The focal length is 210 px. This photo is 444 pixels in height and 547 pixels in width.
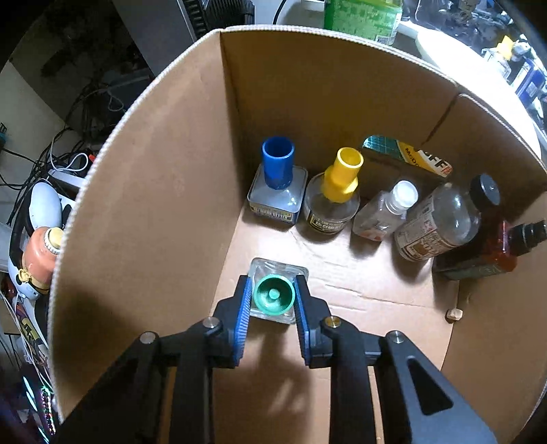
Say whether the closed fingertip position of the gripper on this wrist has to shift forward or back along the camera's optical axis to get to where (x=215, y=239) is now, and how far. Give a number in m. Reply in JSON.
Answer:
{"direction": "forward", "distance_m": 0.052}

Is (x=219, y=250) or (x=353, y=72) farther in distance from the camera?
(x=219, y=250)

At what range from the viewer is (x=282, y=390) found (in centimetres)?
17.5

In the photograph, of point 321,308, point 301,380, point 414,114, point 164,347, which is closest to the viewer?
point 164,347

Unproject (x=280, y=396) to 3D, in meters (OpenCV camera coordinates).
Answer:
(0.008, 0.178, 0.173)

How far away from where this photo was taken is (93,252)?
62 millimetres

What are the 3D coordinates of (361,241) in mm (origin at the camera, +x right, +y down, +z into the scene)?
(96, 14, 215)

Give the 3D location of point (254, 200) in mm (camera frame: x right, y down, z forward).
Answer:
(-17, -27, 195)

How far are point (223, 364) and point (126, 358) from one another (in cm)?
3.7

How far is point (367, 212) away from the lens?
190mm

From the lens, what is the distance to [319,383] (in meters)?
0.176

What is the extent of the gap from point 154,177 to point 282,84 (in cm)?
10.8

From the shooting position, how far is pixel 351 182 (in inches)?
5.79

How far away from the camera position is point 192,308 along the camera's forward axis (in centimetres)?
15.9

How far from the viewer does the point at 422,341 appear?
177mm

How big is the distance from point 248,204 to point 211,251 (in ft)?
0.257

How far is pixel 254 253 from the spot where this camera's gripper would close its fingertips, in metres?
0.090

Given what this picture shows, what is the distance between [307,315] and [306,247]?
5.38 inches

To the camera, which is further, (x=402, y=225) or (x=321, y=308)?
(x=402, y=225)

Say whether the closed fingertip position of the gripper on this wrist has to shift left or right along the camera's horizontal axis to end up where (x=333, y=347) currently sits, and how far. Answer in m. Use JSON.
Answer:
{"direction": "right", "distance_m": 0.022}

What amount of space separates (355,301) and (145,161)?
21.4cm

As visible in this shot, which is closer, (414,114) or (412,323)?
(414,114)

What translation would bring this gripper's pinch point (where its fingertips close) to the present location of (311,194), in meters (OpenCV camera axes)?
(0.034, -0.065, 0.052)

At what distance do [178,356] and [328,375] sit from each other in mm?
184

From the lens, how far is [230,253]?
0.718 feet

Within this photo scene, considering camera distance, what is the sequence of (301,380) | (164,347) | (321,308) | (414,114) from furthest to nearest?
(301,380)
(414,114)
(321,308)
(164,347)

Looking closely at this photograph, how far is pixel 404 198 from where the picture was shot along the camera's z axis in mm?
143
